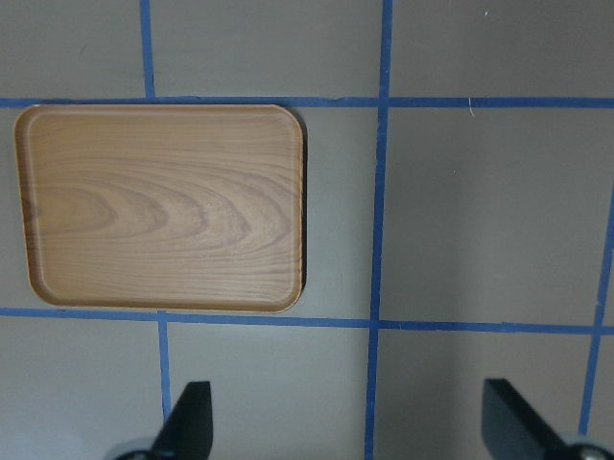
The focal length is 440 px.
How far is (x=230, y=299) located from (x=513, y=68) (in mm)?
381

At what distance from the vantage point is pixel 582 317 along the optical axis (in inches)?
18.91

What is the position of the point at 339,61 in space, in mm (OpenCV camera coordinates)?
(28, -169, 446)

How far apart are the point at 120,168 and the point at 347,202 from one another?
24.8 cm

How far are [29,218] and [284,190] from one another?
28.8 centimetres

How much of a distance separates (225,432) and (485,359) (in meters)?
0.317

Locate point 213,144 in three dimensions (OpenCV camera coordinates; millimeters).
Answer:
(-103, -90, 468)

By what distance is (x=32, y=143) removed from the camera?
18.84 inches

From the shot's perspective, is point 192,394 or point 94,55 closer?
point 192,394

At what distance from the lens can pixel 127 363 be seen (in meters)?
0.524

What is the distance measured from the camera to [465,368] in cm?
50.0

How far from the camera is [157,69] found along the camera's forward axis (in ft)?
1.504

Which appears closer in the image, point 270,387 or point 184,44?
point 184,44

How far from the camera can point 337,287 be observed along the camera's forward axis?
49.1 centimetres

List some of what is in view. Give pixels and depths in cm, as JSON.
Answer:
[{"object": "tray", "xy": [164, 206], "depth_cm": 48.4}]

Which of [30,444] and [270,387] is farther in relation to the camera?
[30,444]

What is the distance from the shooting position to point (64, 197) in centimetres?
48.8

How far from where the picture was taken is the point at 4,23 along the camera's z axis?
0.459 m
